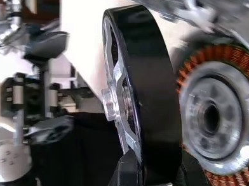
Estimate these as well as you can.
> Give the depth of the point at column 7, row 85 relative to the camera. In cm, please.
About 23.5 cm.
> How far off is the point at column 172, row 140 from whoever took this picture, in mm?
Around 74 mm.
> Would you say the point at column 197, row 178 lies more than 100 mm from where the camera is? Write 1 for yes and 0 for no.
0
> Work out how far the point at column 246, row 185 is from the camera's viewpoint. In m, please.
The point at column 246, row 185 sits about 0.125 m away.
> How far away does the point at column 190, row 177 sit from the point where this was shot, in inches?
The camera is 2.9 in from the point at column 190, row 177.
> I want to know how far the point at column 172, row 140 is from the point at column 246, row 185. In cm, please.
~7.7 cm
